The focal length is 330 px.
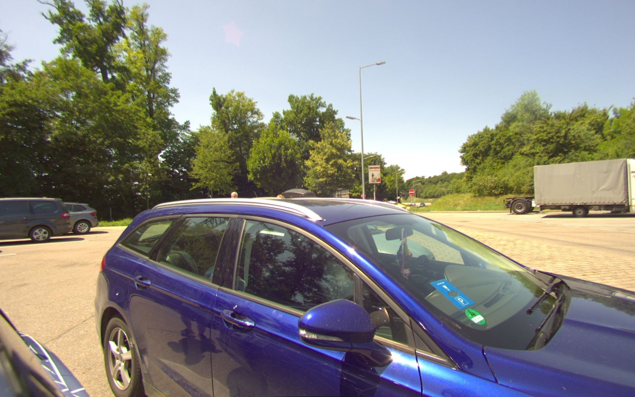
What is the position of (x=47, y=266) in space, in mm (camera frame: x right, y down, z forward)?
(-6412, 1622, 7985)

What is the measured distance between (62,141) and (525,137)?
150 feet

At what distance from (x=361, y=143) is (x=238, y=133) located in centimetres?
2563

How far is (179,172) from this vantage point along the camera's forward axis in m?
40.1

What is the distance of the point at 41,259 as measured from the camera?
903cm

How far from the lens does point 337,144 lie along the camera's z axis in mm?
24191

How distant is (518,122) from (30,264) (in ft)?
182

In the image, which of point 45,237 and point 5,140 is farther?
point 5,140

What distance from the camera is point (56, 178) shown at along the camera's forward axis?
24.4 metres

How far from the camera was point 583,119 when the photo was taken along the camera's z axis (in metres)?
40.3

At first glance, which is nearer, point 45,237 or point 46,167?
point 45,237

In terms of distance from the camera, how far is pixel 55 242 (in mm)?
13242

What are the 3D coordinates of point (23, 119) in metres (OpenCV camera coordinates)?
(-21.90, -5.71, 25.02)

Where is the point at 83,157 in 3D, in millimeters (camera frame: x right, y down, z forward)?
(-17347, -2883, 24937)

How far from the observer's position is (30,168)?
22309mm

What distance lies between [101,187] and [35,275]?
2280cm

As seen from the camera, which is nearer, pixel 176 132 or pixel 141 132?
pixel 141 132

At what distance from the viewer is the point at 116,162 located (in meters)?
25.4

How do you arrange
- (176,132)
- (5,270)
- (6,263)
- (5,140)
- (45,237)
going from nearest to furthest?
1. (5,270)
2. (6,263)
3. (45,237)
4. (5,140)
5. (176,132)

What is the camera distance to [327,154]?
24.1m

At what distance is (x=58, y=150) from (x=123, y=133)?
4.97m

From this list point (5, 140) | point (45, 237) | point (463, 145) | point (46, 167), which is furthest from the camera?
point (463, 145)

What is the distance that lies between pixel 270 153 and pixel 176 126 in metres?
16.2
